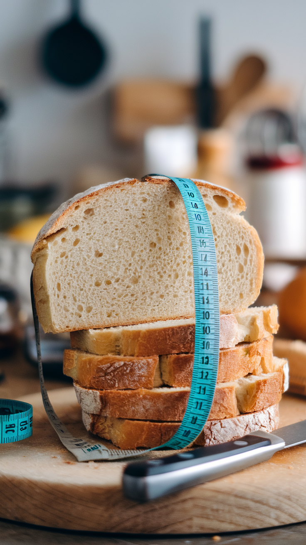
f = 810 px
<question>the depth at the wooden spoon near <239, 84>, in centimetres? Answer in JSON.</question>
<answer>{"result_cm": 110}</answer>
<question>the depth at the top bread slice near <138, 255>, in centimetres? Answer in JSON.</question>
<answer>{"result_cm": 53}</answer>
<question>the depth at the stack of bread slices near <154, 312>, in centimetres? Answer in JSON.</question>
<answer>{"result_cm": 53}</answer>
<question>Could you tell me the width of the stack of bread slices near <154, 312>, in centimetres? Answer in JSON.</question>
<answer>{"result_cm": 15}</answer>
